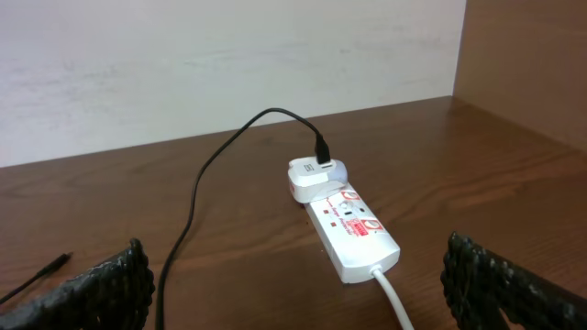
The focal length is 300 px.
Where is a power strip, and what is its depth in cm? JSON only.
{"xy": [361, 247], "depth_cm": 28.6}
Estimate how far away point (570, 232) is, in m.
0.314
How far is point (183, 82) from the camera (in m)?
0.554
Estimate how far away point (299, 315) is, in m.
0.256
